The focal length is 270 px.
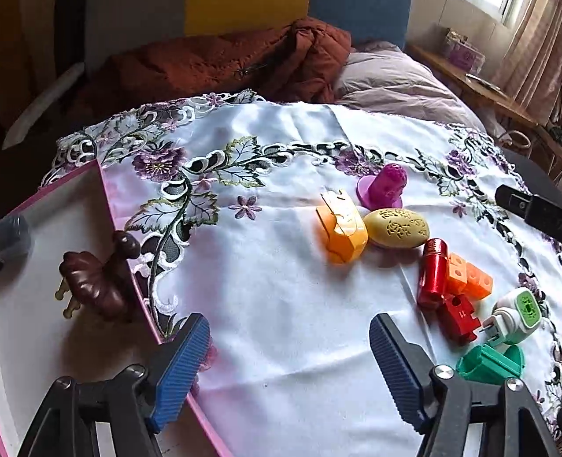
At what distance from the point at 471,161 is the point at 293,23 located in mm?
572

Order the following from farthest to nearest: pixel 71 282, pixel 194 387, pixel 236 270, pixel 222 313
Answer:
pixel 236 270, pixel 222 313, pixel 194 387, pixel 71 282

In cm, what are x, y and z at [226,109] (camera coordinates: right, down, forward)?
(-7.9, -17.0, 35.6)

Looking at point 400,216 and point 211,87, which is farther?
point 211,87

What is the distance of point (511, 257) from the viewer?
26.1 cm

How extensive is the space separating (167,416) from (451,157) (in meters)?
0.47

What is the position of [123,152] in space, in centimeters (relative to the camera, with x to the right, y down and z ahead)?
(-19.4, -9.6, 28.4)

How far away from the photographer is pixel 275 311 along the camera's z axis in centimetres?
19.3

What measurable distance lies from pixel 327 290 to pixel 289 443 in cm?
12.0

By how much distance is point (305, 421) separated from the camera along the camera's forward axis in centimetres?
14.4

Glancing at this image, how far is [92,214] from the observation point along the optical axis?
8.78 inches

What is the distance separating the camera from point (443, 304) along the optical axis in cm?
19.9

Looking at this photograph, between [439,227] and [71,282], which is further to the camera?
[439,227]

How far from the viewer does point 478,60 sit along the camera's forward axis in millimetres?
906

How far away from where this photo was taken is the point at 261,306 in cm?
19.3

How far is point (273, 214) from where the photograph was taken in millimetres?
247

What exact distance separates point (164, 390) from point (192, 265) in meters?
0.15

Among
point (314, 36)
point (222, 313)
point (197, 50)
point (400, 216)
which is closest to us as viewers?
point (222, 313)

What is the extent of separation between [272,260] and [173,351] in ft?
0.46

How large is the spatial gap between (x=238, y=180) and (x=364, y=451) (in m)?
0.26

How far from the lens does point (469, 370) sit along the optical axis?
0.16 metres

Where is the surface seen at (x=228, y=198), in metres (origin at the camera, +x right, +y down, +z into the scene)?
(-0.049, -0.029, 0.249)

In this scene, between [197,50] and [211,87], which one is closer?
[211,87]
